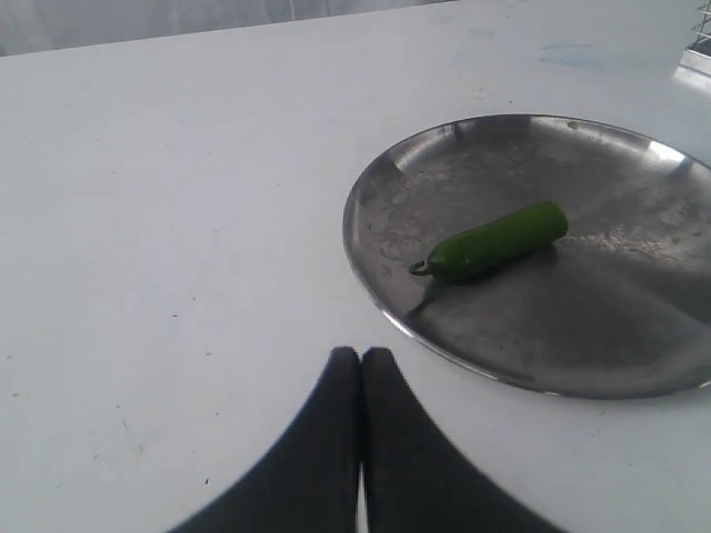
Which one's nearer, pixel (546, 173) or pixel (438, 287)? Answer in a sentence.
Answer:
The closer one is pixel (438, 287).
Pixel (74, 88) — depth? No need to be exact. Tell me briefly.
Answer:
Roughly 54 centimetres.
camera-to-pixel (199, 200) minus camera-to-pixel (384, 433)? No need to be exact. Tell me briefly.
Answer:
30 centimetres more distance.
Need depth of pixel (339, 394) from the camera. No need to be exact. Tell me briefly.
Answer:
Maybe 9 centimetres.
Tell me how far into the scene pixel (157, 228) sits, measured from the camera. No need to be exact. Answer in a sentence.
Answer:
It's 36 centimetres away.
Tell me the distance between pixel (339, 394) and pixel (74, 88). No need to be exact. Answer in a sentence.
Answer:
My estimate is 55 centimetres.
